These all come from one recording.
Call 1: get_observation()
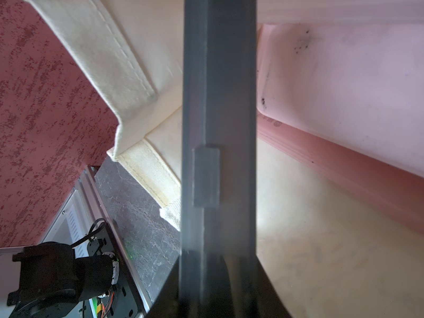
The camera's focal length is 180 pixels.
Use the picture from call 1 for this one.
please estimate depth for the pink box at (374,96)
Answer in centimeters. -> 13.2 centimeters
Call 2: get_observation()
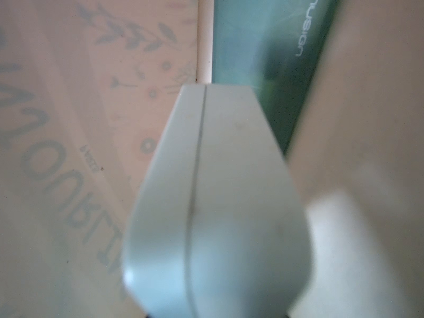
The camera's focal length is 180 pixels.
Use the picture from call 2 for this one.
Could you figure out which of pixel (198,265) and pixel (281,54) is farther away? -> pixel (281,54)
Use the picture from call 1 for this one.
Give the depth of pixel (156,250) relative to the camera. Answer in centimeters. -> 32.0 centimeters
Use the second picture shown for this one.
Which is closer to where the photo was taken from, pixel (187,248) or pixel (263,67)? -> pixel (187,248)
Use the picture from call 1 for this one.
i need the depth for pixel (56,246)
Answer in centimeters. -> 27.3 centimeters
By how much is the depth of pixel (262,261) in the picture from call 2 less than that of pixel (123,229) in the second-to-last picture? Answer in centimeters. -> 33.7 centimeters
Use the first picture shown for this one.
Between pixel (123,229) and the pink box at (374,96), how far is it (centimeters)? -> 43.7 centimeters
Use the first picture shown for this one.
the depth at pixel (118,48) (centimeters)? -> 9.4 centimeters
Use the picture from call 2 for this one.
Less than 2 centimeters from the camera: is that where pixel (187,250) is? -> no
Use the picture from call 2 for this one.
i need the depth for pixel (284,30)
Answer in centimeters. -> 10.4 centimeters
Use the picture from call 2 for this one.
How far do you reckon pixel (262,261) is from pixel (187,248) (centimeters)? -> 1.8 centimeters
